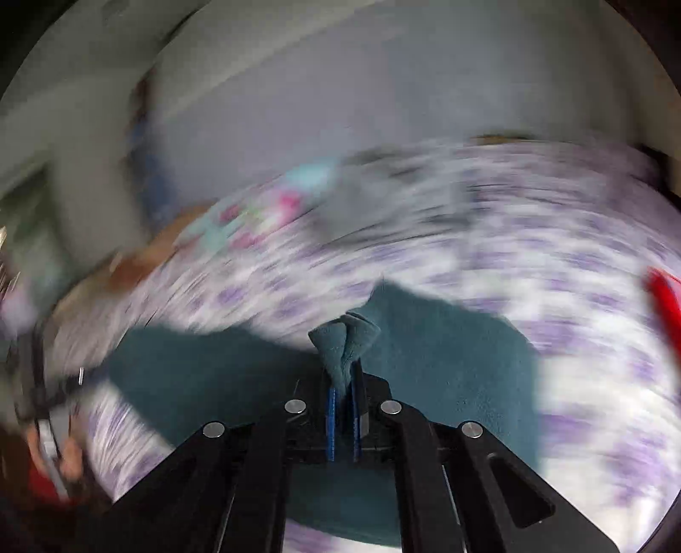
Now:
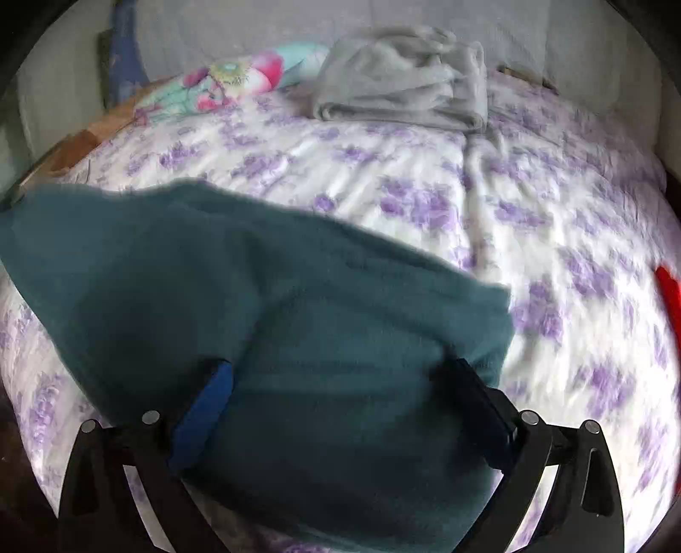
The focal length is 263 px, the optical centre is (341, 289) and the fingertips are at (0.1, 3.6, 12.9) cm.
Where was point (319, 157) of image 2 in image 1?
[338, 294]
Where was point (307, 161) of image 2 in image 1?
[330, 299]
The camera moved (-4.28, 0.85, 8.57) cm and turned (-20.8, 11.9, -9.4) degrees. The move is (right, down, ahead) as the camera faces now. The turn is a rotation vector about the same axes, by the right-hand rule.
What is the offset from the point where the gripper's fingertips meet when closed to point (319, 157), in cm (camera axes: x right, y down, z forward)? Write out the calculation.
In image 1: (338, 294)
Lens distortion: too large to triangulate
Depth ≈ 24.3 cm
Right of the camera ≈ -2.3 cm
Down from the camera ≈ -13.4 cm
Offset = (right, down, depth) − fingertips = (-2.3, -13.4, 24.3) − (0.1, 3.6, 12.9) = (-2.4, -17.0, 11.4) cm
Would closing now pinch that exact spot? no
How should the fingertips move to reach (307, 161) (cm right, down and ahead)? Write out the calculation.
In image 1: (330, 299)
Lens distortion: too large to triangulate
Depth ≈ 23.8 cm
Right of the camera ≈ -3.4 cm
Down from the camera ≈ -12.7 cm
Offset = (right, down, depth) − fingertips = (-3.4, -12.7, 23.8) − (0.1, 3.6, 12.9) = (-3.5, -16.3, 10.9) cm
Would closing now pinch that exact spot? no
